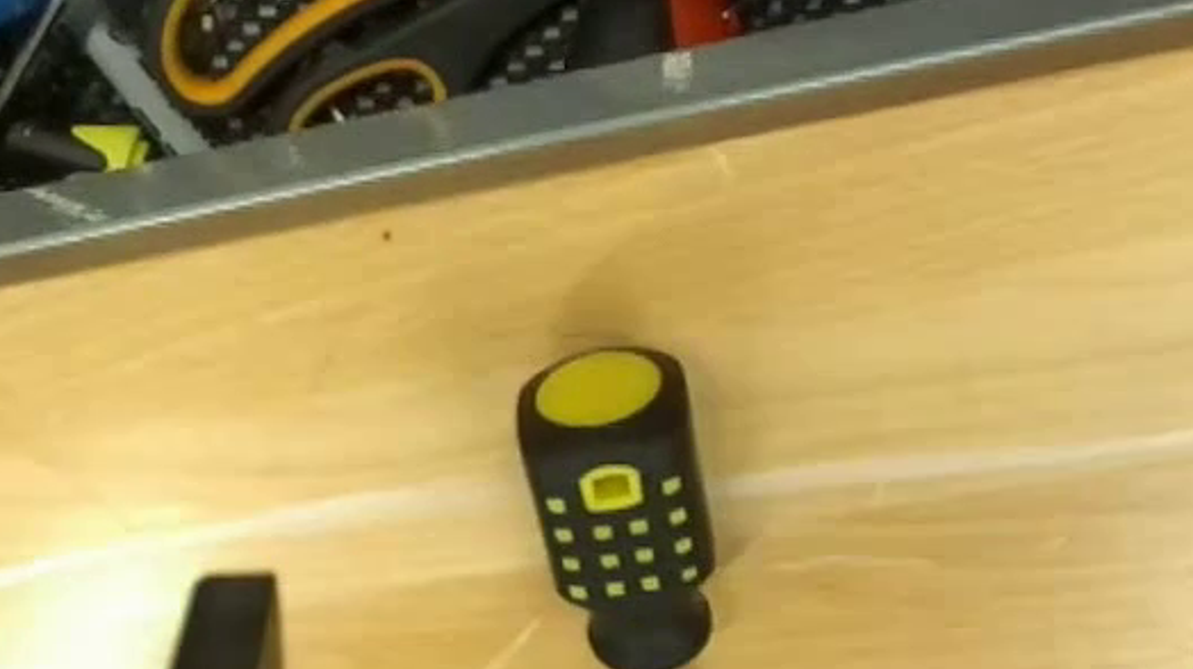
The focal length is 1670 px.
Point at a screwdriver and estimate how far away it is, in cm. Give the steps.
Location: (604, 406)
Edge pixels: (554, 582), (714, 554)
Span in the image = √((714 − 554)² + (582 − 554)²) = 162 px
Actual span ≈ 3.3 cm
Distance = focal length × actual span / span in the image = 1670 × 3.3 / 162 = 34.0 cm
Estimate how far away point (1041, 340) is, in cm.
35.2
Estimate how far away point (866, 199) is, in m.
0.341
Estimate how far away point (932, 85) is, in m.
0.337
